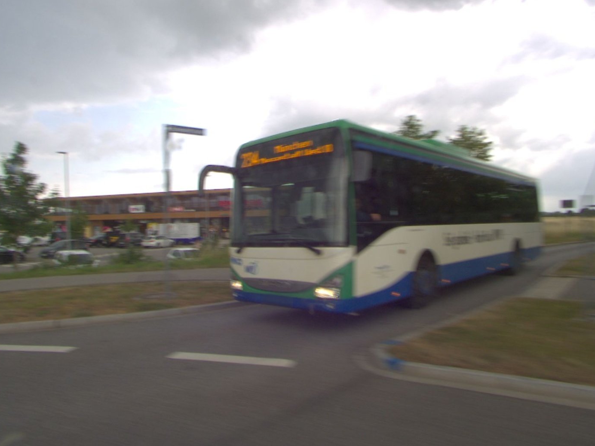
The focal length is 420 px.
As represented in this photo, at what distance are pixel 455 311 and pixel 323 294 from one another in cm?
273

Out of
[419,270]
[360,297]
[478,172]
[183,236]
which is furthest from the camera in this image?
[183,236]

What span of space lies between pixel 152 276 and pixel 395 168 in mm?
8668

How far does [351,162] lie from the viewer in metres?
6.04

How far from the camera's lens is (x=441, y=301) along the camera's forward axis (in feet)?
28.0

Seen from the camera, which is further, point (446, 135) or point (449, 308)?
point (446, 135)

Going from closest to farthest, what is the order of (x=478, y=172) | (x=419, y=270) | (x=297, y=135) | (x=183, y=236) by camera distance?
(x=297, y=135), (x=419, y=270), (x=478, y=172), (x=183, y=236)

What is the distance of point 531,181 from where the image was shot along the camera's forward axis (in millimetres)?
13853

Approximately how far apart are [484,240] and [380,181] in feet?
15.5

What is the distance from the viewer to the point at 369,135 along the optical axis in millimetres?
6389

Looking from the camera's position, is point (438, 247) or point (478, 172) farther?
point (478, 172)

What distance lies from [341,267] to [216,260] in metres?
11.4

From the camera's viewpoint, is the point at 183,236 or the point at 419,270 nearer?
the point at 419,270

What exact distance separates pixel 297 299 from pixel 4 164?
1569cm

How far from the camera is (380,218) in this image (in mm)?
6530

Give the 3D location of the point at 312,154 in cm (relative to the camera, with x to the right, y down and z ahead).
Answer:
(23, -101, 644)

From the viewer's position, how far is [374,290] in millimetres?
6362

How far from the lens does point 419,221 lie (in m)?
7.43

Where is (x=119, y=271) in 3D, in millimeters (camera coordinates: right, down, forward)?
(-6270, 1645, 14548)

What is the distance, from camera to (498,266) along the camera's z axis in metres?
11.0

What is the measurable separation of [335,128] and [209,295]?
5.03 m

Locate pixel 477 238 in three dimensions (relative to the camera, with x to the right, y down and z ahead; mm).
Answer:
(4079, 343, 9776)

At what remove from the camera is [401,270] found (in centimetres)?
698
